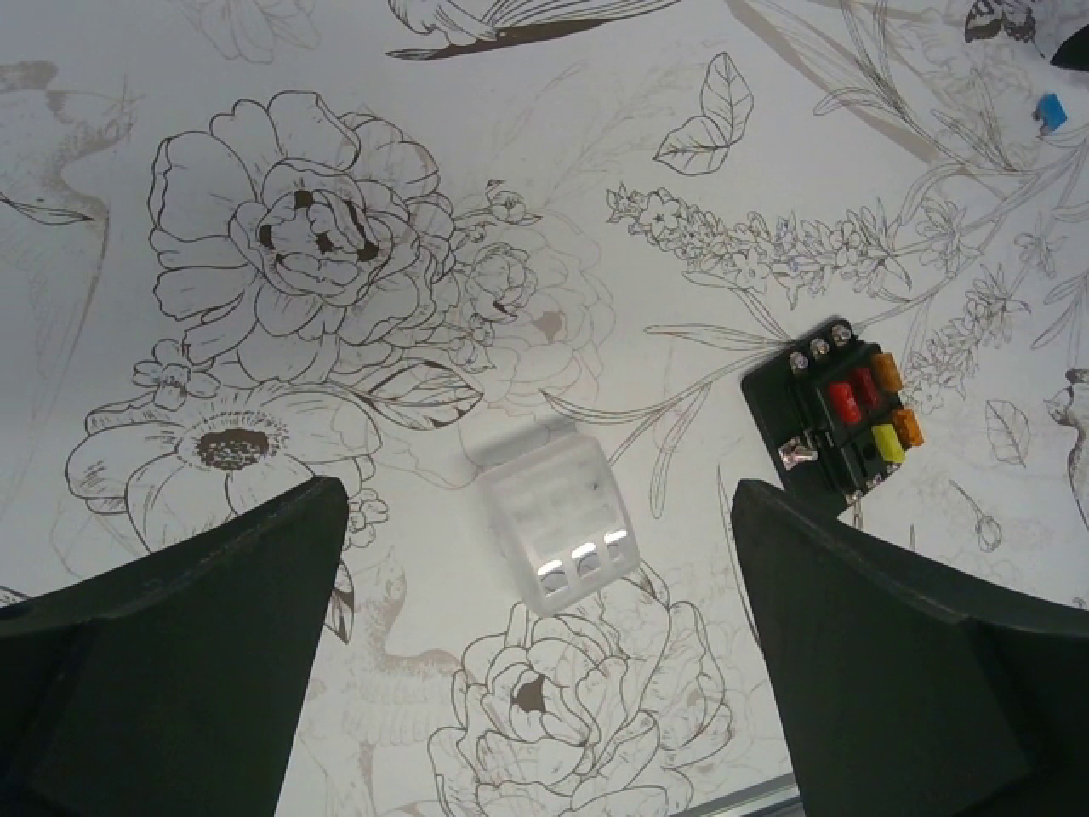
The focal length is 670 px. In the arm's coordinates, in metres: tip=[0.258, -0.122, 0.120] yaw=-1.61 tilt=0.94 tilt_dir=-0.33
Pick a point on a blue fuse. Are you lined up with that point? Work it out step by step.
Blue fuse: pixel (1049, 114)
Where the gripper would land if it went straight down: (421, 459)
Offset right in the picture ≈ 0.365 m
Offset up in the picture ≈ 0.191 m
Picture right, in the arm's axes = (cos(yaw), sin(yaw)) = (cos(-1.61), sin(-1.61)) = (-0.039, -0.999)
Picture up, in the arm's axes = (-sin(yaw), cos(yaw)) = (0.999, -0.039)
Move = offset right * picture right + offset up * picture up = 0.365 * (-0.039, -0.999) + 0.191 * (0.999, -0.039) = (0.177, -0.372) m
Goal = tip + move = (0.258, -0.122) + (0.177, -0.372) = (0.435, -0.494) m
Distance to move = sqrt(0.177^2 + (-0.372)^2) = 0.412 m
Lined up (within 0.02 m)? 0.412 >= 0.02, so no
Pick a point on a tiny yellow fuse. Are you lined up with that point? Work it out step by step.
Tiny yellow fuse: pixel (887, 438)
Where the gripper would land if it went straight down: (421, 459)
Offset right in the picture ≈ 0.211 m
Offset up in the picture ≈ 0.005 m
Picture right, in the arm's axes = (cos(yaw), sin(yaw)) = (cos(-1.61), sin(-1.61)) = (-0.039, -0.999)
Picture up, in the arm's axes = (-sin(yaw), cos(yaw)) = (0.999, -0.039)
Move = offset right * picture right + offset up * picture up = 0.211 * (-0.039, -0.999) + 0.005 * (0.999, -0.039) = (-0.003, -0.211) m
Goal = tip + move = (0.258, -0.122) + (-0.003, -0.211) = (0.255, -0.333) m
Distance to move = sqrt((-0.003)^2 + (-0.211)^2) = 0.211 m
Lined up (within 0.02 m)? 0.211 >= 0.02, so no
